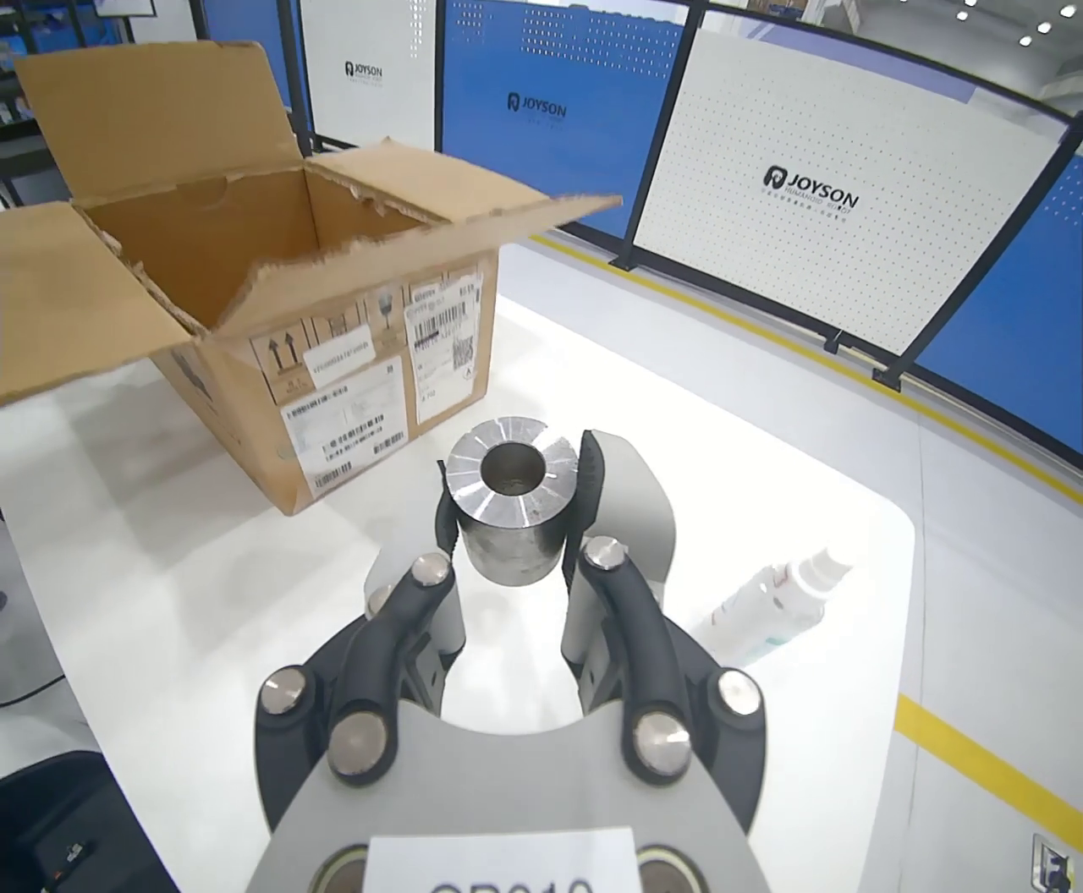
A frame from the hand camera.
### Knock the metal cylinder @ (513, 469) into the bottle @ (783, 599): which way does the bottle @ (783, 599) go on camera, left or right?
Right

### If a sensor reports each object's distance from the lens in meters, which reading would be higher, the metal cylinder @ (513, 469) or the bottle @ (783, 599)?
The bottle

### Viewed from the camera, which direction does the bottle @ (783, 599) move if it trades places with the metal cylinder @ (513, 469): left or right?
Left

